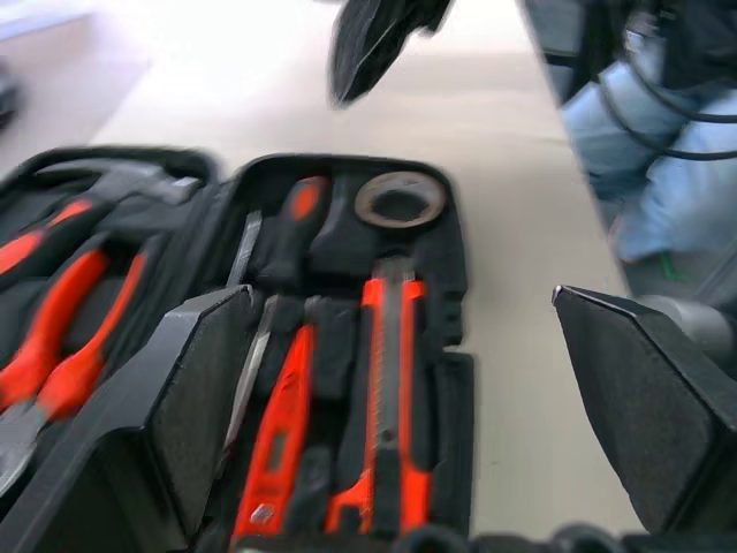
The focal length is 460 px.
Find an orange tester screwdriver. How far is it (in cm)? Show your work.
Position in the image: (282, 431)
Endpoints: (264, 416), (306, 426)
Apparent size = √((306 − 264)² + (426 − 416)²) = 43 px
Physical size ≈ 1.8 cm
Distance = focal length × physical size / apparent size = 460 × 1.8 / 43 = 19.3 cm
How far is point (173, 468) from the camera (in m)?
0.063
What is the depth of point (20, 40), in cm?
52.1
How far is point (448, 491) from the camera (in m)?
0.168
